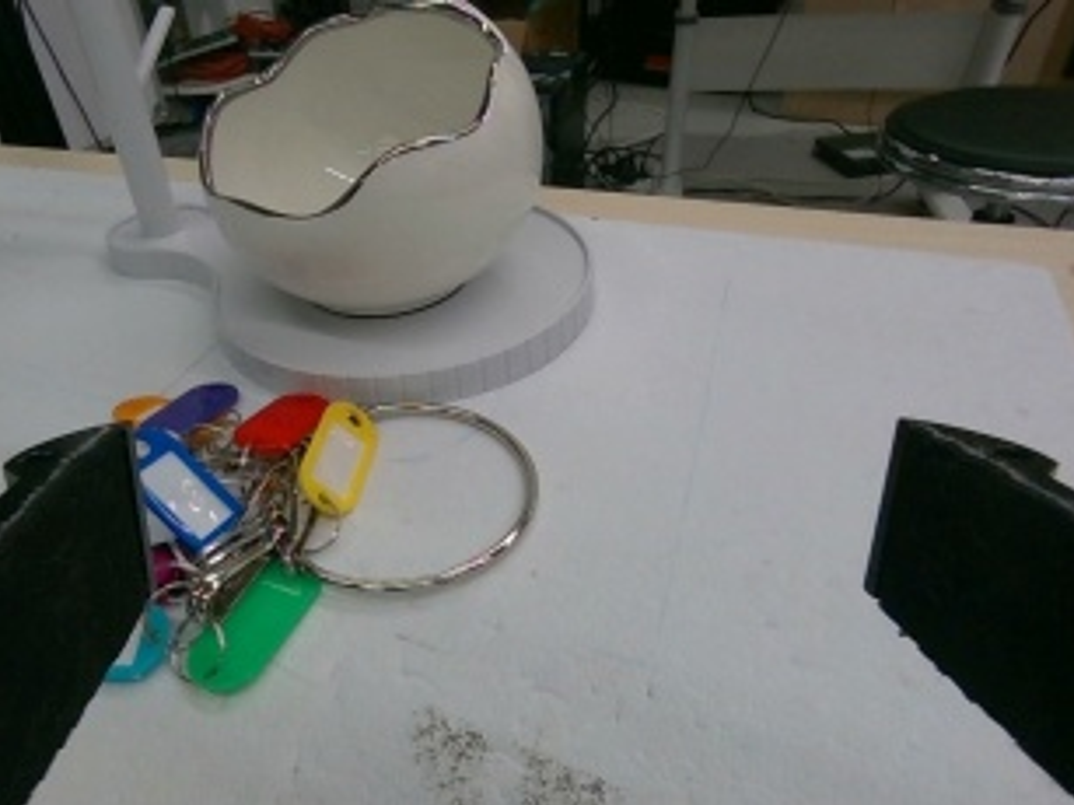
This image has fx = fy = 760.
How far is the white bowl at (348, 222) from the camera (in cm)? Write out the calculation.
Real span ~ 12.0 cm
Edge pixels: (248, 261), (516, 60)
Span in pixels = sqrt((516 - 248)**2 + (261 - 60)**2) = 335 px
Depth = focal length * real span / span in pixels = 760 * 12.0 / 335 = 27.2 cm
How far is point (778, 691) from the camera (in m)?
0.18
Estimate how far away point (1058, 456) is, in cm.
23.8
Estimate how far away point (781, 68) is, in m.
1.64
